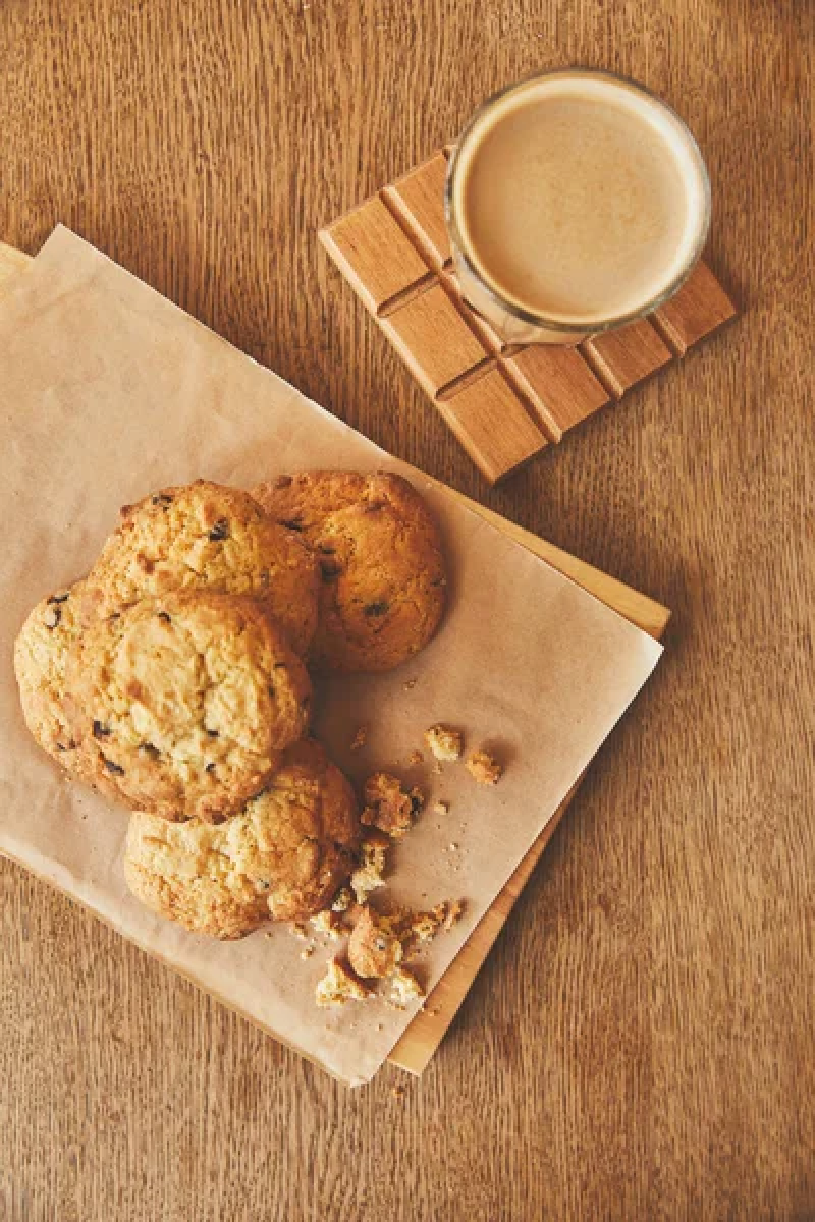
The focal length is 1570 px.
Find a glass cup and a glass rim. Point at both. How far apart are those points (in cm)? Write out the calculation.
Glass cup: at (575, 206), depth ≈ 47.8 cm
Glass rim: at (483, 275), depth ≈ 47.7 cm
Gap across the image ≈ 3.5 cm
Depth gap = 47.8 - 47.7 = 0.1 cm
Total distance = √(gap across the image² + depth gap²) = √(3.5² + 0.1²) = 3.5 cm
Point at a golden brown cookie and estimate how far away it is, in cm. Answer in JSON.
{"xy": [186, 701], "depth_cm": 45.3}
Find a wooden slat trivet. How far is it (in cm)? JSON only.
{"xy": [471, 349], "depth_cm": 52.2}
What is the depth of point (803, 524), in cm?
53.9
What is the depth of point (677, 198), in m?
0.48
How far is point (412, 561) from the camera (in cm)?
50.1
